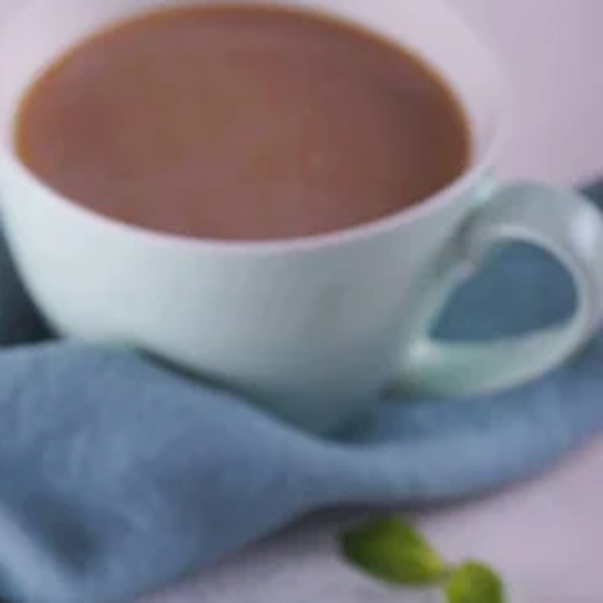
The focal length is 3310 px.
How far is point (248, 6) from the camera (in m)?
0.926
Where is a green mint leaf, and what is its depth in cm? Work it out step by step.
Location: (393, 553)
Endpoints: (344, 535), (446, 573)
Apparent size = sqrt((446 - 344)^2 + (573 - 535)^2) = 109 px
Actual size ≈ 2.9 cm
Distance = focal length * actual size / apparent size = 3310 * 2.9 / 109 = 88.1 cm
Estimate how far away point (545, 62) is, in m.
1.084
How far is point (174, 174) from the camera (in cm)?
87.8
